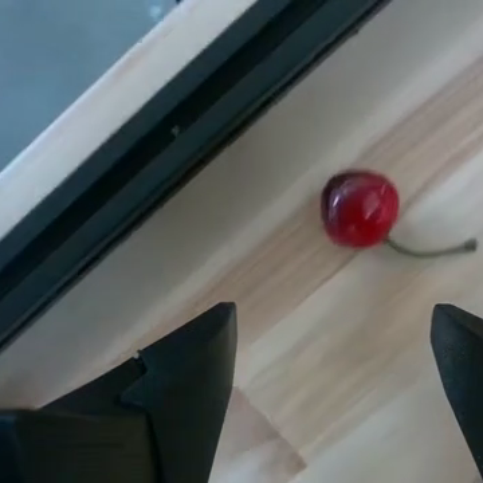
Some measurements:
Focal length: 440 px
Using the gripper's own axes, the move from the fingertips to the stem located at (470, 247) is 1.8 inches to the right, 0.3 inches up and 1.4 inches forward.
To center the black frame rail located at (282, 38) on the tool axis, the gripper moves 0.5 inches to the left and 2.7 inches up.
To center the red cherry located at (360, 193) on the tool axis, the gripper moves 0.3 inches to the right and 1.1 inches up.
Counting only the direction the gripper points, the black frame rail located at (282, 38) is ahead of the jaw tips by 1.4 inches.
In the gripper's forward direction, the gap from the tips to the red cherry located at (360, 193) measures 0.9 inches.
